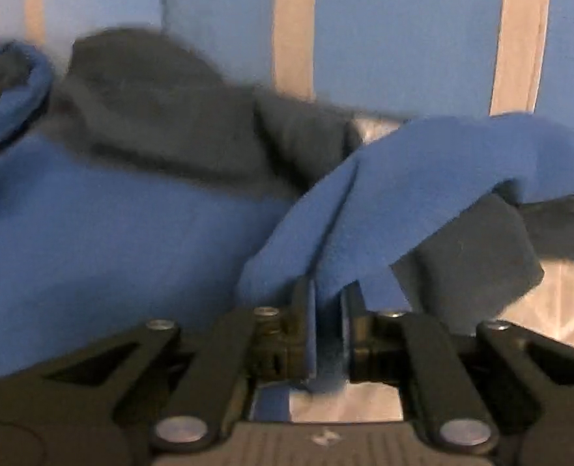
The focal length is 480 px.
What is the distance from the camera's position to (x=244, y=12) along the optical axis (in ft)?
1.47

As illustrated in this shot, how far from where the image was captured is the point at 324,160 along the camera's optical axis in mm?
348

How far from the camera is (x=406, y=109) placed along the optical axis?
0.43m

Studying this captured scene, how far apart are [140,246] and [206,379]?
0.970ft

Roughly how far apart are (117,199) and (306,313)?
12.84 inches

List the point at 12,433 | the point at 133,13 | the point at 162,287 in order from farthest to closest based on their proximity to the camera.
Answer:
the point at 133,13
the point at 162,287
the point at 12,433

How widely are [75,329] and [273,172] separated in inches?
7.82

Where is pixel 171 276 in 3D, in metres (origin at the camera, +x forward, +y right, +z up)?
(0.332, -0.080, -0.031)

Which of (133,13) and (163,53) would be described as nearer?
(163,53)

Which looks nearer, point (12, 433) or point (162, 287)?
point (12, 433)

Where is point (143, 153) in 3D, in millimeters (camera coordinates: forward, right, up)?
(409, -126, 67)

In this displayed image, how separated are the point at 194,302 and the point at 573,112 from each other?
0.35 meters

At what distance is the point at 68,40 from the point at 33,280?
1.173 feet

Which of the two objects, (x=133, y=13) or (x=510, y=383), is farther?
(x=133, y=13)

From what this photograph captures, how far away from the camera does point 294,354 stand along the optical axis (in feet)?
0.31

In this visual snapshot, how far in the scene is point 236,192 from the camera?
399 millimetres

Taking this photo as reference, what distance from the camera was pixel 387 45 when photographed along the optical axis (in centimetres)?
40.7

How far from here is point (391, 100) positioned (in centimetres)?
43.5

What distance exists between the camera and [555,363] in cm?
7.4

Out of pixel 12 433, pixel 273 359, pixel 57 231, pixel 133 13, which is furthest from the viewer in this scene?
pixel 133 13

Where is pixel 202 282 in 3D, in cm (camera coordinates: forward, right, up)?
(32.8, -5.8, -3.4)

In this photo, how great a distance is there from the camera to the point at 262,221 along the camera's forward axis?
36.5 cm

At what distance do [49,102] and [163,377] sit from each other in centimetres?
50.3
